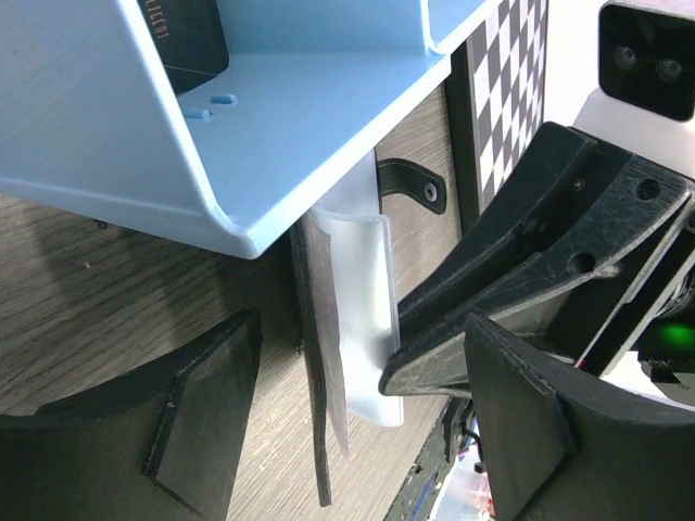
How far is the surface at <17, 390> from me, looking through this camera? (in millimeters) That's 113 mm.
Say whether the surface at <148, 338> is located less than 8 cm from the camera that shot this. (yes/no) No
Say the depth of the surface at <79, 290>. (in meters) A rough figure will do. 0.12 m, roughly.
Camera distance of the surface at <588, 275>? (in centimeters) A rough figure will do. Estimated at 15 cm.
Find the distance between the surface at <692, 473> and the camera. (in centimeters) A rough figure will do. It's 5 cm away.
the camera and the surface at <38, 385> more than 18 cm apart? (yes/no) No
